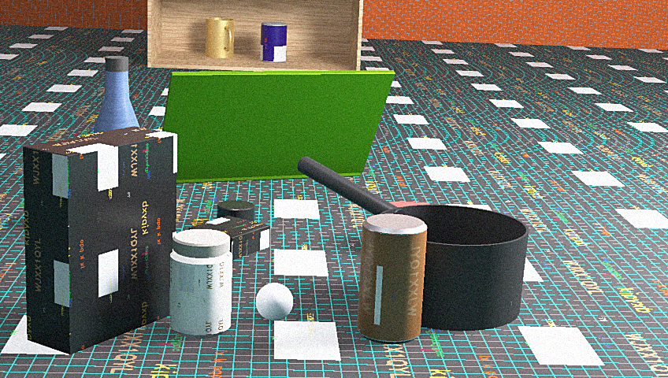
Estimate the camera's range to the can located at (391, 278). 112.7 cm
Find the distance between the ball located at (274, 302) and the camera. 117.9 cm
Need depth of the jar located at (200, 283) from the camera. 112.1 cm
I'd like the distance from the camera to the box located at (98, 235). 108.8 cm
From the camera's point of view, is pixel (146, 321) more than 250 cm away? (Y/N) N
